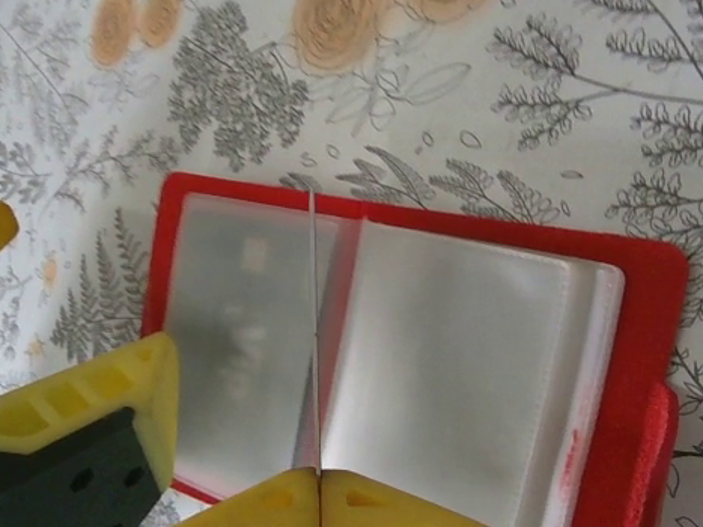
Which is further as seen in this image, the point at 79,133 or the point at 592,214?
the point at 79,133

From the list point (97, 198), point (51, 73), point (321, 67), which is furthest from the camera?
point (51, 73)

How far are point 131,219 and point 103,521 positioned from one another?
15.3cm

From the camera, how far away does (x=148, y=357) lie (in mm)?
153

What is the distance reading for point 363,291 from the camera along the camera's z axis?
0.173 m

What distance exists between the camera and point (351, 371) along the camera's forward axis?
0.573ft

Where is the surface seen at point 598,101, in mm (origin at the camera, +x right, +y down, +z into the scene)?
(58, -38, 142)

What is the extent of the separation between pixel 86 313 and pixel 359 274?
17.0 cm

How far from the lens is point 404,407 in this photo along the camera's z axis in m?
0.166

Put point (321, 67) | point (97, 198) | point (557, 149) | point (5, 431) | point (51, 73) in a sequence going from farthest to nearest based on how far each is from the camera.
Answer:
point (51, 73), point (97, 198), point (321, 67), point (557, 149), point (5, 431)

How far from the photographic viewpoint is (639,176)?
0.135 meters

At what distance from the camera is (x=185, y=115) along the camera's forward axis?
0.240 m

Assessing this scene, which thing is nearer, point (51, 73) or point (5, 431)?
point (5, 431)

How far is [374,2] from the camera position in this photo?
0.184 meters

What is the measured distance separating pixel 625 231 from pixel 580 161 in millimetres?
20

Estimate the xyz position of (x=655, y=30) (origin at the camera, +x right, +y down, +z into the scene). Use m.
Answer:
(0.067, -0.052, 0.135)

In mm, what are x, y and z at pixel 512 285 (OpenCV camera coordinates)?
(40, 6, 149)

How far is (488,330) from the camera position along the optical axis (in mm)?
153

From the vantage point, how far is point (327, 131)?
0.630 ft

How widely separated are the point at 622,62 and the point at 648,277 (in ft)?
0.164

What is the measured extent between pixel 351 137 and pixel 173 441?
0.343ft

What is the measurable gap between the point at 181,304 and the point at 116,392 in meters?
0.074
